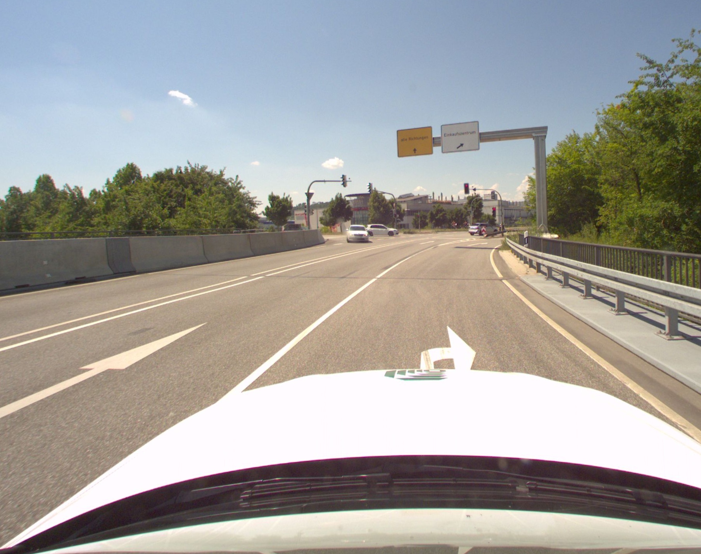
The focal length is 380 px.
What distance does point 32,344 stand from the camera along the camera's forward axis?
587cm

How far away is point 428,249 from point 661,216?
13601 millimetres

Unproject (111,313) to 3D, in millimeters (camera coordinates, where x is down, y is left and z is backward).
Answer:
(575, 4087, -7517)

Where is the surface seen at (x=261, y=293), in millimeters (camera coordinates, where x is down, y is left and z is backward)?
(328, 1991, -9350)

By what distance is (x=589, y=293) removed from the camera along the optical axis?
686 cm

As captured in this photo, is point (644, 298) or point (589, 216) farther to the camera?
point (589, 216)

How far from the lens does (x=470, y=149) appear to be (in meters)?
24.2

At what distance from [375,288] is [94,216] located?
39.5m

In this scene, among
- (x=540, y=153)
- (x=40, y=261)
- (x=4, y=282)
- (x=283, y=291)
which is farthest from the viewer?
(x=540, y=153)

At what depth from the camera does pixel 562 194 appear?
24847 millimetres

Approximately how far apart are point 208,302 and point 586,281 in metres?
7.62

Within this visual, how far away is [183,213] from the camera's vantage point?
2629cm

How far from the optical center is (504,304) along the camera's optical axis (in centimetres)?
719

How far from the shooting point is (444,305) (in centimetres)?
734

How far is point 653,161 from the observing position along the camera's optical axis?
491 inches

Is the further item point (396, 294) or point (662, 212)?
point (662, 212)

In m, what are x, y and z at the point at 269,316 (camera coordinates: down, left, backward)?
(0.64, 1.32, -6.94)

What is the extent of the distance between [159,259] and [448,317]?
1195 cm

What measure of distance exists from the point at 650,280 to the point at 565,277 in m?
5.48

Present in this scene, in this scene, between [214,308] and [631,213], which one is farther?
[631,213]

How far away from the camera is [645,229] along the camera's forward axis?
14.1 meters

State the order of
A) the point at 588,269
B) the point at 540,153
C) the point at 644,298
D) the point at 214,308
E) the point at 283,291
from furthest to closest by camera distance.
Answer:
the point at 540,153
the point at 283,291
the point at 214,308
the point at 588,269
the point at 644,298

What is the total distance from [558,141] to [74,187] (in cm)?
4286
